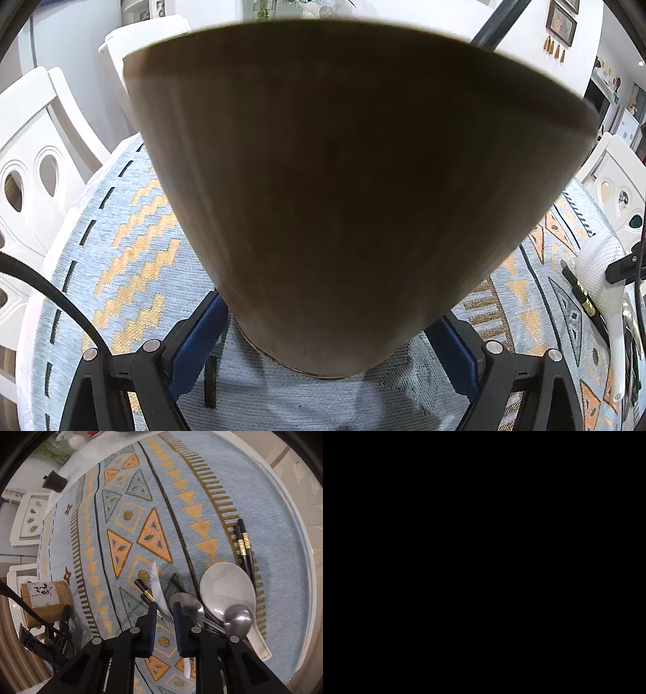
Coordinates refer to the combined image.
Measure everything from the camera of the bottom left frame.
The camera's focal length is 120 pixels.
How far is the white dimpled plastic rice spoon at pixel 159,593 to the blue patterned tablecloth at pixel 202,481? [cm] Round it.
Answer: About 18 centimetres.
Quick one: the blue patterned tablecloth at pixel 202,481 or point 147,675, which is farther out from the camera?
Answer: Point 147,675.
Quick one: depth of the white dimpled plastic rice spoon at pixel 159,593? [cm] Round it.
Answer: About 16 centimetres.
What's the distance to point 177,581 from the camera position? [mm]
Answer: About 162 millimetres.
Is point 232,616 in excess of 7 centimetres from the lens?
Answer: Yes.
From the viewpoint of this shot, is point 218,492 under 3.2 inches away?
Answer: No.
